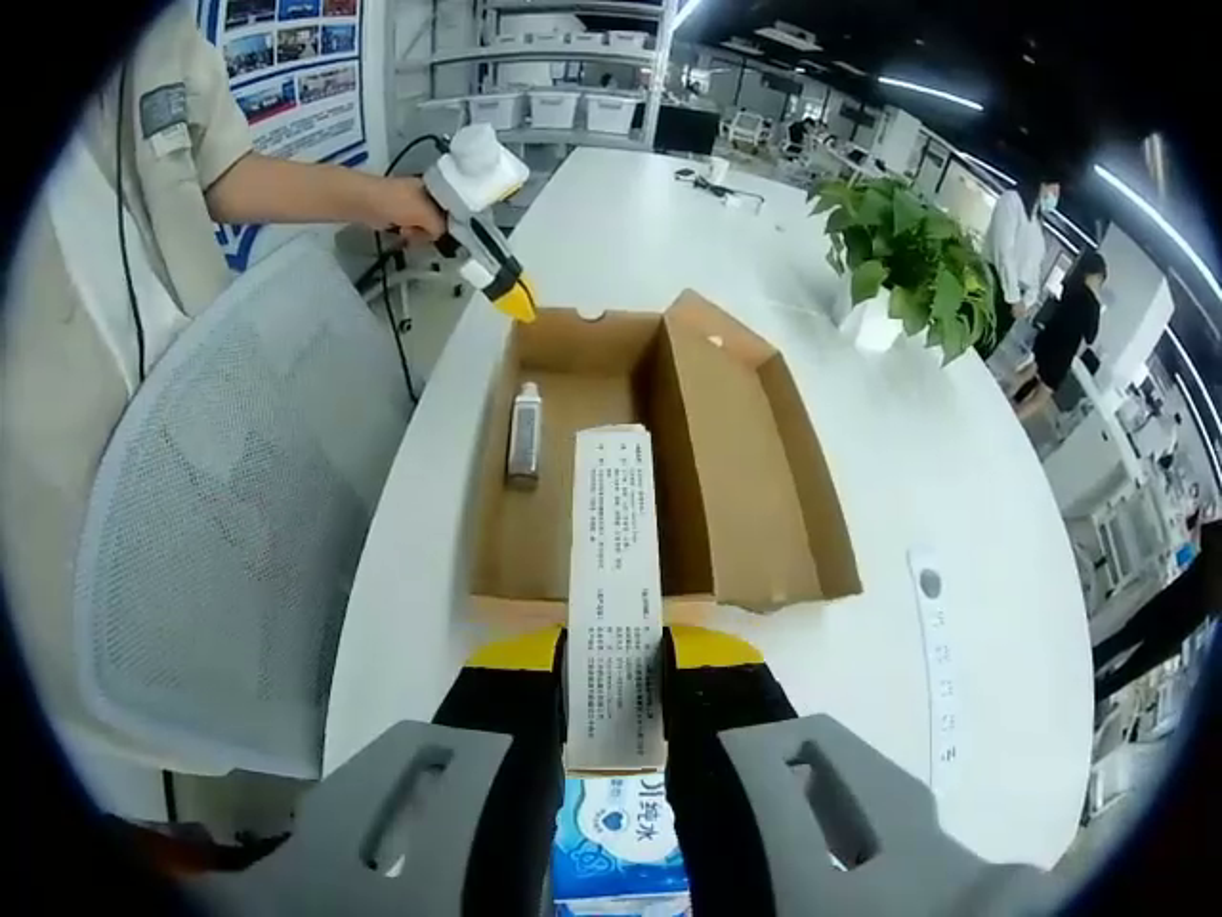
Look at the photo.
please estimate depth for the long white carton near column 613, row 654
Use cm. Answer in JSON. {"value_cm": 10.3}
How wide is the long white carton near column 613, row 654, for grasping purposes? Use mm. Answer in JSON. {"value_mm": 27}
